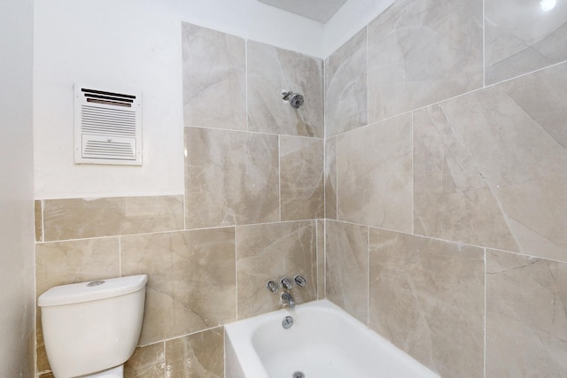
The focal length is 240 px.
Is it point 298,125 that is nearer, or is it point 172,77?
point 172,77

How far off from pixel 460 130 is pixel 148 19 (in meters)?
1.51

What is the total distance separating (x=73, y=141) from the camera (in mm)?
1067

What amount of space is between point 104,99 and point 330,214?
138 centimetres

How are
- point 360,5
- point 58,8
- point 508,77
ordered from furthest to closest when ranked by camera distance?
point 360,5 > point 58,8 > point 508,77

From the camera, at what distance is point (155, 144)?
47.6 inches

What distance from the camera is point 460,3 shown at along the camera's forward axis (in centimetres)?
89

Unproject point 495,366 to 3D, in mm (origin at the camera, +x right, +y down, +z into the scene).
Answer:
(720, 604, 808)

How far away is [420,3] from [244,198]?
1.24 m

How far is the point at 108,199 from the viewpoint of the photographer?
1.12 meters

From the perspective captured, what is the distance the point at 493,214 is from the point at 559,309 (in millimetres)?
294

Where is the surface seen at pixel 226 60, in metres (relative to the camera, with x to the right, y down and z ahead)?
(-0.32, -0.73, 1.35)

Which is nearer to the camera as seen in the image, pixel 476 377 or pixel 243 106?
pixel 476 377

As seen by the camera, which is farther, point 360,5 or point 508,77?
point 360,5

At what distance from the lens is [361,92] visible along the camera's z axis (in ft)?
4.39

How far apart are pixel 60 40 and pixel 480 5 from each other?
1687 mm

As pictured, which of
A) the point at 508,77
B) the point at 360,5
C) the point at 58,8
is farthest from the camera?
the point at 360,5

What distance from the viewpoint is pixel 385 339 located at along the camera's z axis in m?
1.22

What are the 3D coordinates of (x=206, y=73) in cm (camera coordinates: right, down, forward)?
(-42, -64, 130)

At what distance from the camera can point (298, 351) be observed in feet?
4.88

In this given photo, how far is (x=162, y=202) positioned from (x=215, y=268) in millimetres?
460

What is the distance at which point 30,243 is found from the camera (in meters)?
0.98

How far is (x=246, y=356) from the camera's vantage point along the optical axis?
44.4 inches
